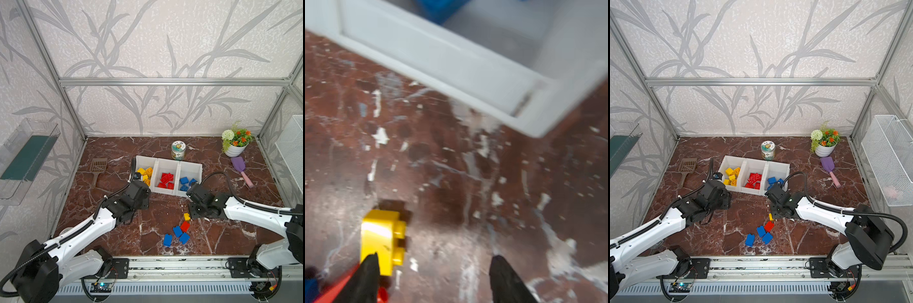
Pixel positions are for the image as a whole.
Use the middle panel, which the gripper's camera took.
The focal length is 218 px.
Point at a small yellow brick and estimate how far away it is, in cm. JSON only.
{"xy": [380, 236], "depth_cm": 12.9}
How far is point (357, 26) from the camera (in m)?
0.10
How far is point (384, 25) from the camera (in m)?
0.10
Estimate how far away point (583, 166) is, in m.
0.13
